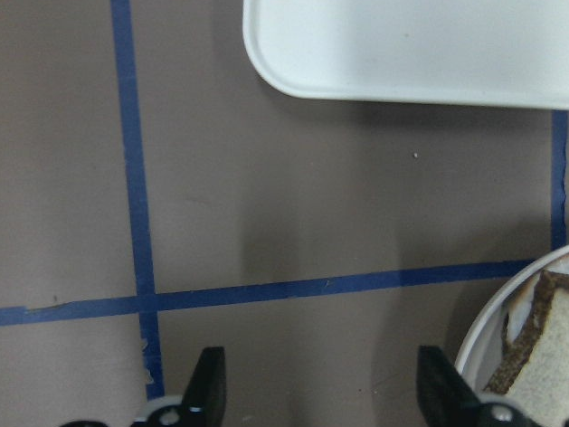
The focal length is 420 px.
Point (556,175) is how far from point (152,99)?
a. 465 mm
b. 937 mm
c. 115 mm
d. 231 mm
d.
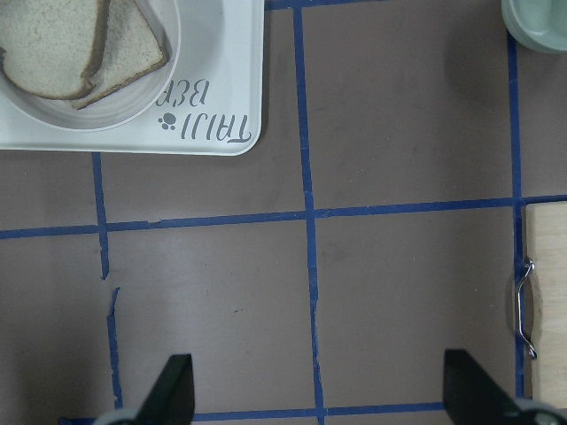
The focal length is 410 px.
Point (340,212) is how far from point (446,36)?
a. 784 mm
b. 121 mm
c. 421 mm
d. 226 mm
d.
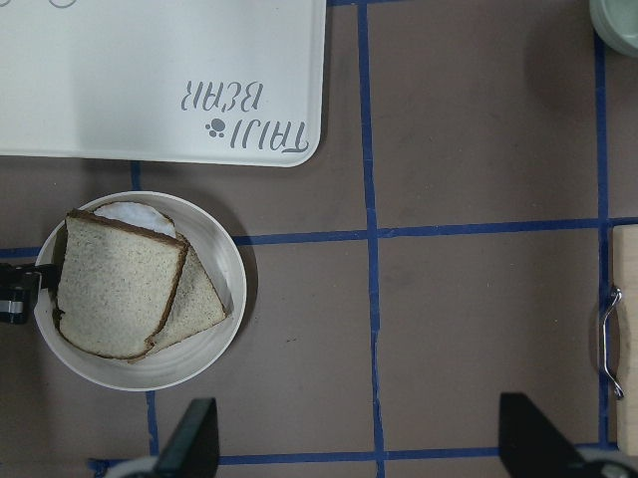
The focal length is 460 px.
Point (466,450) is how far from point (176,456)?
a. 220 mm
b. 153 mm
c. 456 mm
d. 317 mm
c.
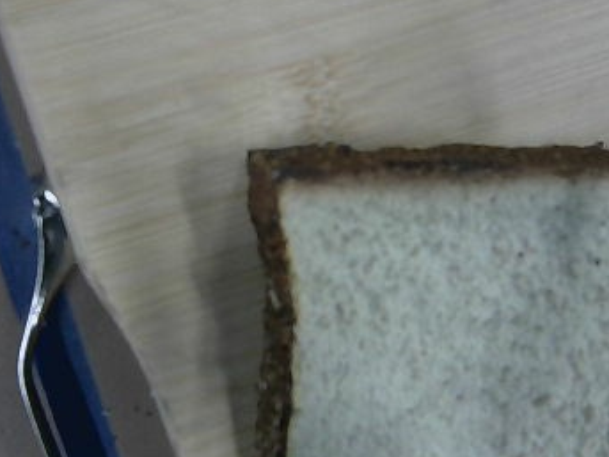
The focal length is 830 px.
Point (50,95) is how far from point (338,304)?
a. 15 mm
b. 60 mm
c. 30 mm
b.
